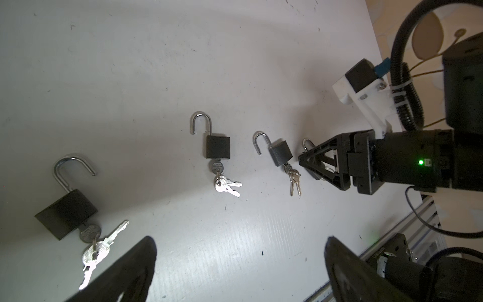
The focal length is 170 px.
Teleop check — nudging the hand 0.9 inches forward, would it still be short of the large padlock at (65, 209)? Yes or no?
Yes
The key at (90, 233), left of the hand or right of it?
Left
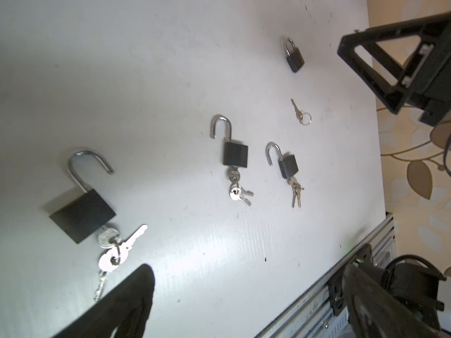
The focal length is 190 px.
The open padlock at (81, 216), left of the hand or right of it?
Left
